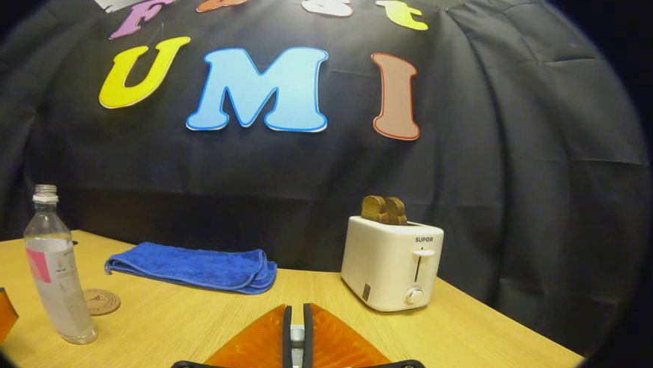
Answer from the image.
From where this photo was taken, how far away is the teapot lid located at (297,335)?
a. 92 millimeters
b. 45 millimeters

a

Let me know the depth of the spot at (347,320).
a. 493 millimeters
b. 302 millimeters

b

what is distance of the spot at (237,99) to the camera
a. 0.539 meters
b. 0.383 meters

a

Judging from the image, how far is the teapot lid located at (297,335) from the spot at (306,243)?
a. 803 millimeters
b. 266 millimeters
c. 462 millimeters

c

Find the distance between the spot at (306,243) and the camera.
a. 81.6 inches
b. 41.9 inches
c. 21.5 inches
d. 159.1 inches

c

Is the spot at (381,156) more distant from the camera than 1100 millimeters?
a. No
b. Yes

a

